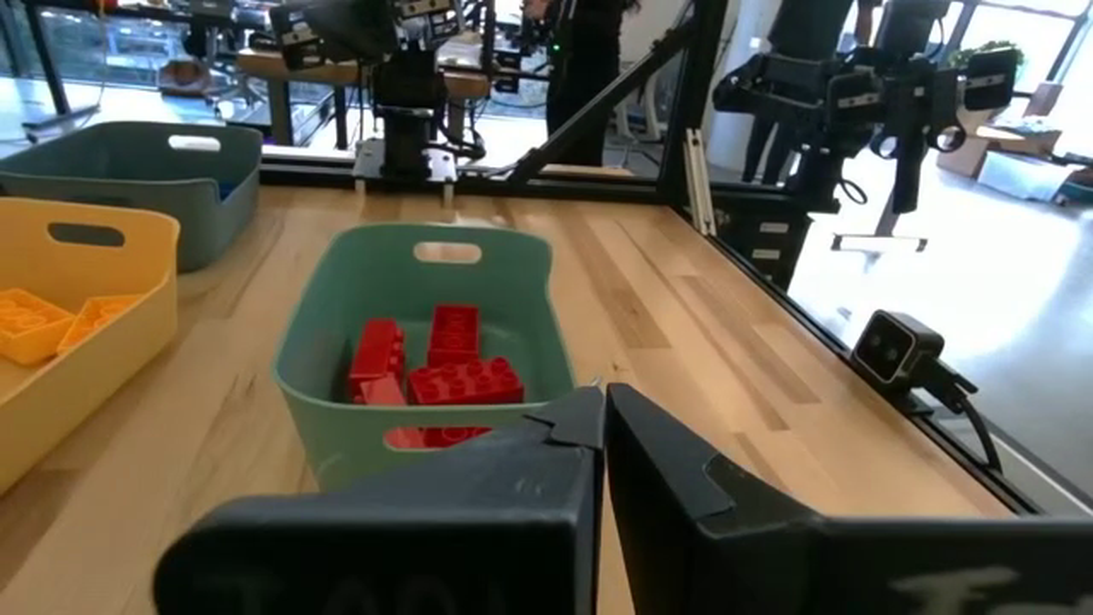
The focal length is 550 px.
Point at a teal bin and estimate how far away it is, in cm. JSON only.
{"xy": [373, 282], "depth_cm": 39.0}
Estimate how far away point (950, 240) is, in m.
3.883
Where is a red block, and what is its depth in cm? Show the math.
Location: (480, 381)
Opposite edges: (409, 380), (518, 380)
Apparent size = 518 - 409 = 109 px
Physical size ≈ 6.5 cm
Depth = focal length * physical size / apparent size = 550 * 6.5 / 109 = 32.8 cm
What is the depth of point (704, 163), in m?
0.736
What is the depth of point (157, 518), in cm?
24.9
